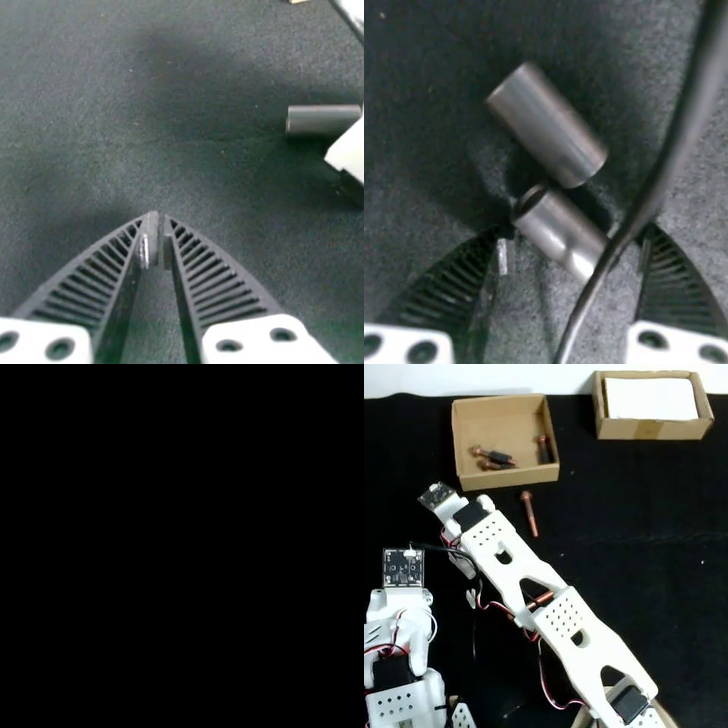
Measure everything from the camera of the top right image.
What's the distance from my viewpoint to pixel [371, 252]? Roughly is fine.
Roughly 5 inches.
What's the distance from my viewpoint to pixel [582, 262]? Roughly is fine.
Roughly 4 inches.
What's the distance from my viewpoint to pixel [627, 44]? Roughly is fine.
Roughly 4 inches.
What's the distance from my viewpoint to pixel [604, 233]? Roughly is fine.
Roughly 5 inches.
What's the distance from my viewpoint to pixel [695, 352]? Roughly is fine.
Roughly 3 inches.
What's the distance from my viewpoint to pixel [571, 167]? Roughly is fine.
Roughly 4 inches.
